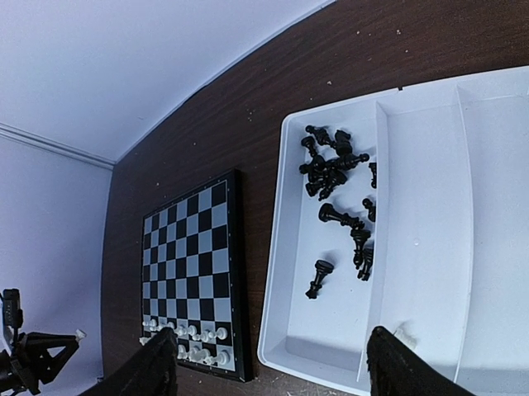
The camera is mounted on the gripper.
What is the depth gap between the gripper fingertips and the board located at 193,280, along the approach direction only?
Around 24.2 cm.
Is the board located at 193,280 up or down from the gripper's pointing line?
Down.
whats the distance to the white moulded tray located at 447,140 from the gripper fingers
Around 23.2 cm.
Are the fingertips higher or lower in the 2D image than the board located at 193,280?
Lower.
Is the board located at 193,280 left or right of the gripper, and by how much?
11.2 cm left.
